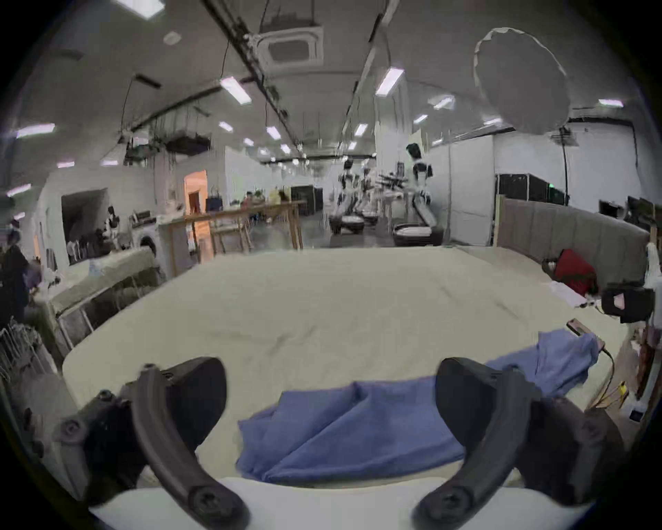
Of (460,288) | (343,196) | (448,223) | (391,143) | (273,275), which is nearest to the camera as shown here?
(460,288)

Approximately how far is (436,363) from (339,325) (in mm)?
236

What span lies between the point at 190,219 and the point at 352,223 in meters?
2.87

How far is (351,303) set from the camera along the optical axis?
1.831 ft

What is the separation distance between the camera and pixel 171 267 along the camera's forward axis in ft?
6.38

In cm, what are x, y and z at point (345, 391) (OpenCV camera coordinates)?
(2.2, 19.6, 26.5)

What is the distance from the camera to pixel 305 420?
22.1 cm

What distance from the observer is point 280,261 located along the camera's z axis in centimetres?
98.7

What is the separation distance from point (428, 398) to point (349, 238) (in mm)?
3598

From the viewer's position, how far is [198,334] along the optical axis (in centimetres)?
41.4

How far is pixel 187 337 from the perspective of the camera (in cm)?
39.9

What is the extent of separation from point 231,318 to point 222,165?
724.4 cm

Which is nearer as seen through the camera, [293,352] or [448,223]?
[293,352]

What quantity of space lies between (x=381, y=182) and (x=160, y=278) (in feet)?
10.04

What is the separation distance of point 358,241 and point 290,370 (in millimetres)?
3286

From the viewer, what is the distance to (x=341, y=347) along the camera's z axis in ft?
1.25

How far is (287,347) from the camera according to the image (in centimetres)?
38.6

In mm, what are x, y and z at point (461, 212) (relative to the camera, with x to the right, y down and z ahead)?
(2185, -892, 2755)

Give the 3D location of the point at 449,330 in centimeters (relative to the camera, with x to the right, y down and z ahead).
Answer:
(27.9, 15.3, 39.6)

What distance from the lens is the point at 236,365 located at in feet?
1.08

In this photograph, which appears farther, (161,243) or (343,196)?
(343,196)

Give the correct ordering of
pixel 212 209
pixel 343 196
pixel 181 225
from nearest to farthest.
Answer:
pixel 181 225
pixel 212 209
pixel 343 196

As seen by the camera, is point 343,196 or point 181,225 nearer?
point 181,225
